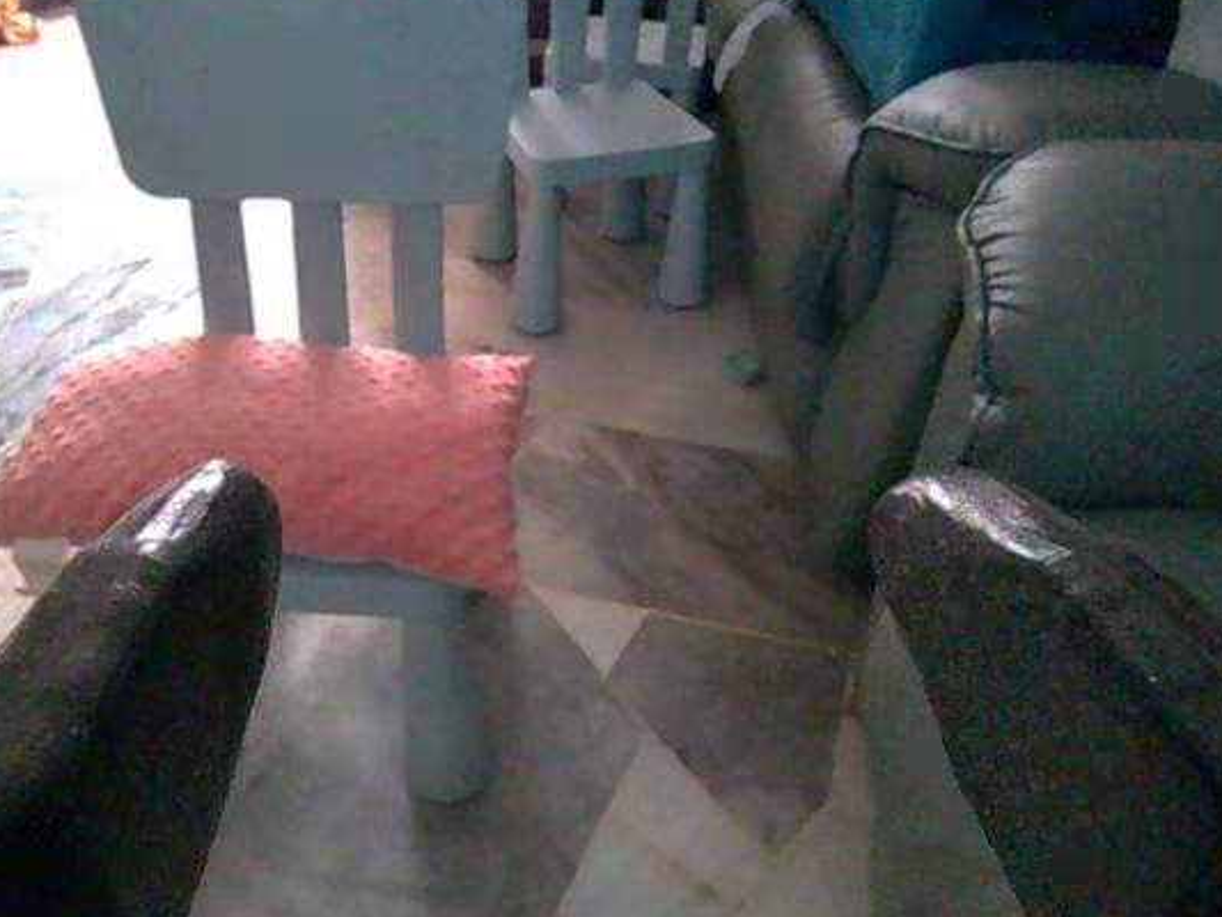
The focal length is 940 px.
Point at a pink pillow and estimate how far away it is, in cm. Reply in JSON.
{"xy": [381, 445], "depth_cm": 70.4}
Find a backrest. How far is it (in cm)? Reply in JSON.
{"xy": [322, 88], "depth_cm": 78.9}
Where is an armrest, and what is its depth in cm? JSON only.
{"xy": [1076, 672], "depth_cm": 7.0}
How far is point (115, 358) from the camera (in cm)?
82.2
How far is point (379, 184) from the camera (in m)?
0.83
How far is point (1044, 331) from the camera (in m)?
0.53
